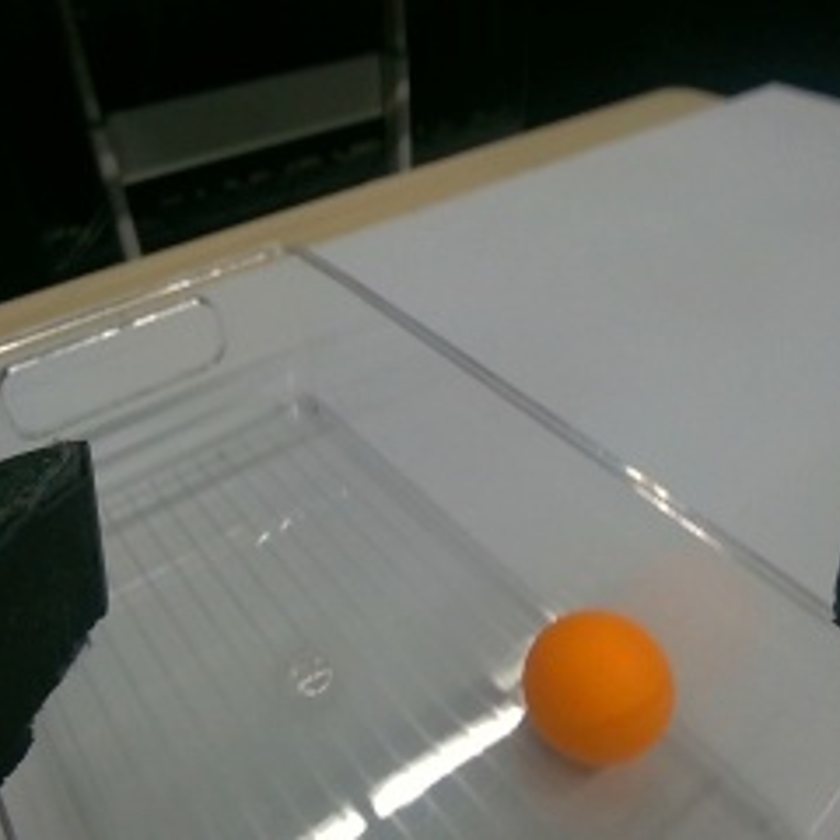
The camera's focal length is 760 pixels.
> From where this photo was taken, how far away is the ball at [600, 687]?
Approximately 198 mm.
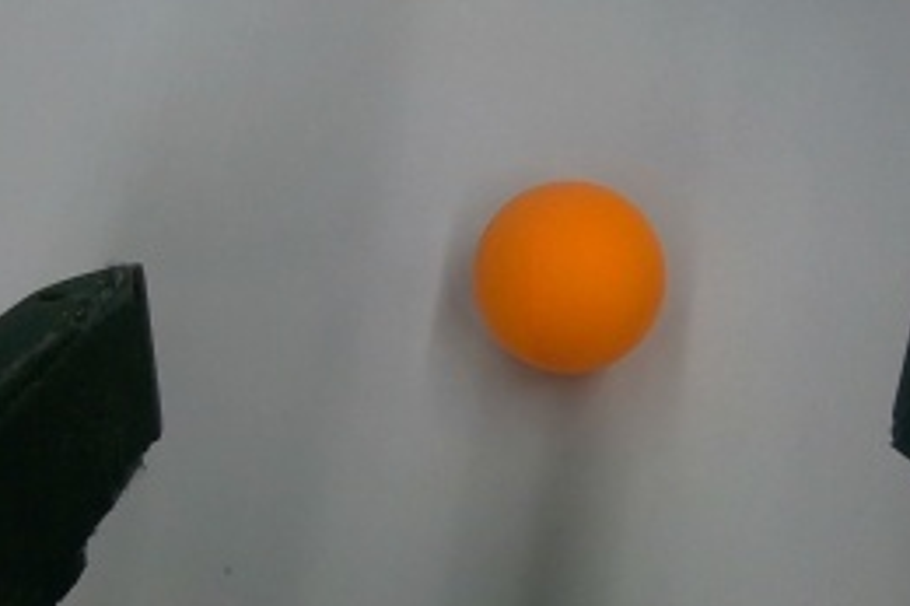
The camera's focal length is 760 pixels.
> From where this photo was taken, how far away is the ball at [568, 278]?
Approximately 146 mm.
